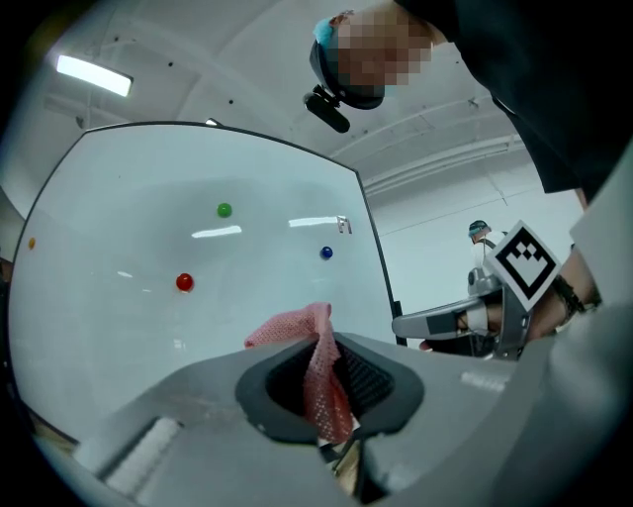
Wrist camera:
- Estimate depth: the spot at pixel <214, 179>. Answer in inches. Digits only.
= 10.8
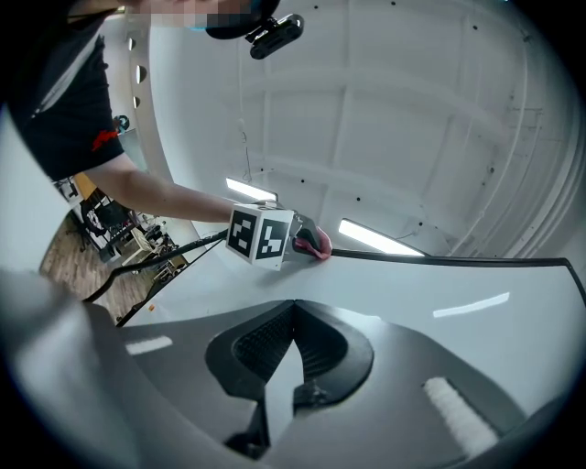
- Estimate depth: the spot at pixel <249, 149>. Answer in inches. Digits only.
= 106.2
